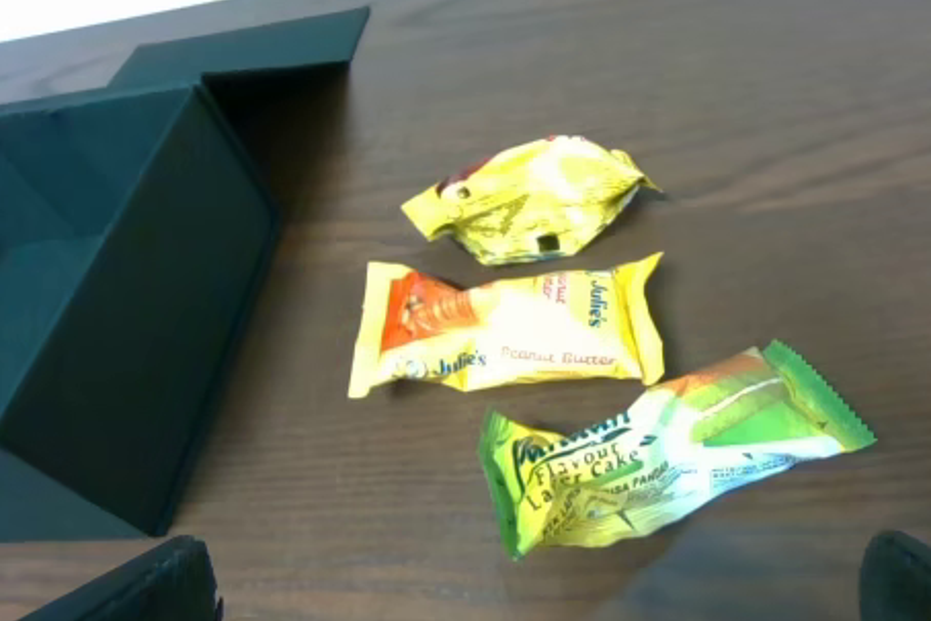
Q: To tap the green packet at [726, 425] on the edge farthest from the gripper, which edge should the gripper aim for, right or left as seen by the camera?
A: right
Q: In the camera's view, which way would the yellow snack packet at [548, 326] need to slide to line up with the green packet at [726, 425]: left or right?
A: right
